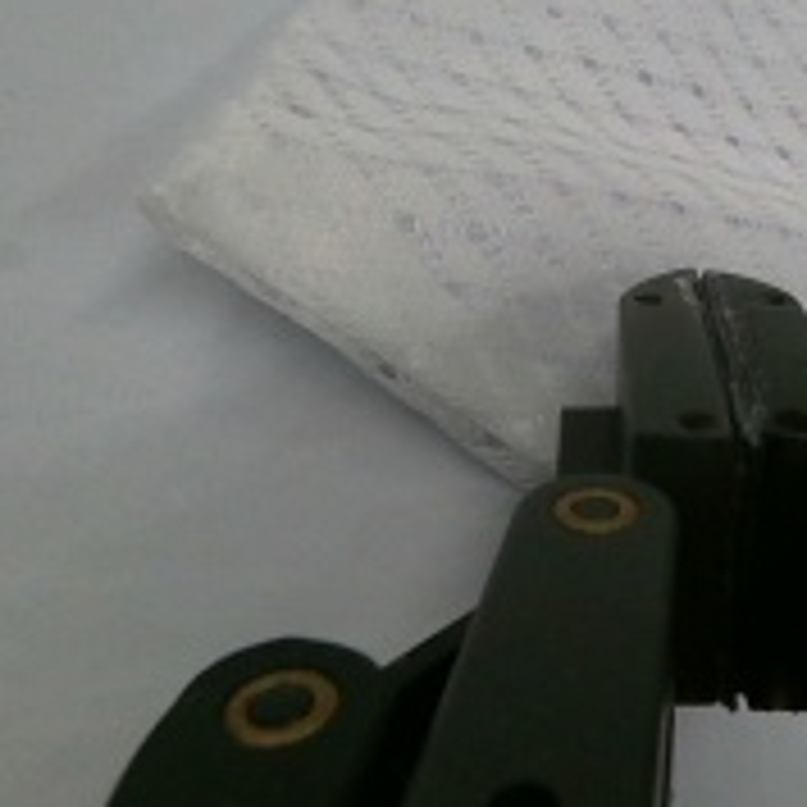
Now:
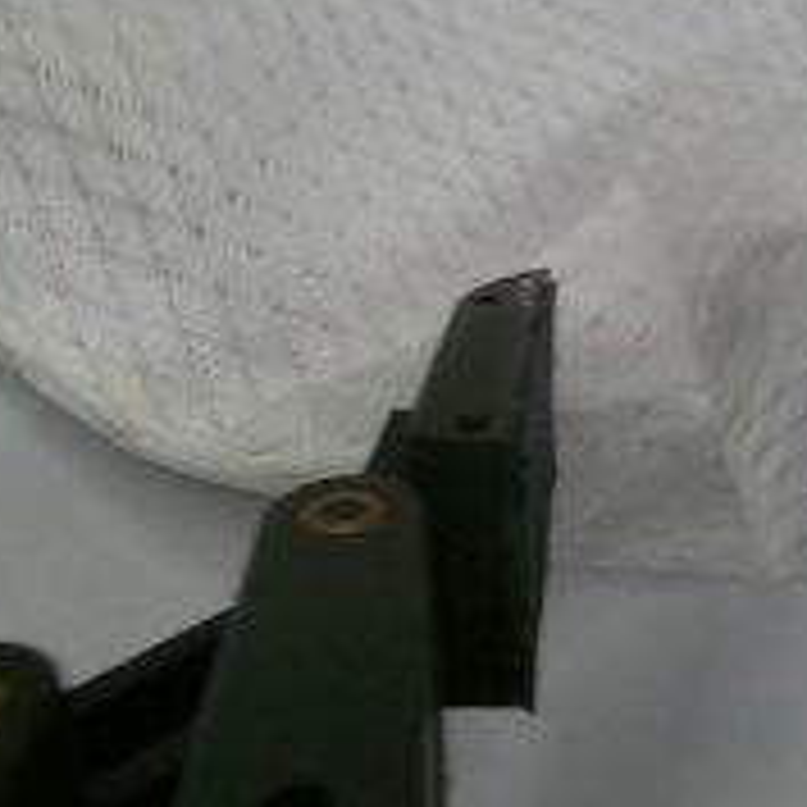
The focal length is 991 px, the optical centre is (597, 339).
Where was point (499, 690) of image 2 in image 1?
on the gripper
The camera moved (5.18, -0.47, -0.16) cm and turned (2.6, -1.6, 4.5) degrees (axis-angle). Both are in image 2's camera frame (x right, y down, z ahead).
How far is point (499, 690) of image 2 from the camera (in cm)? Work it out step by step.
In image 1: it moves with the camera, so can't triangulate
Estimated depth ~ 7.5 cm
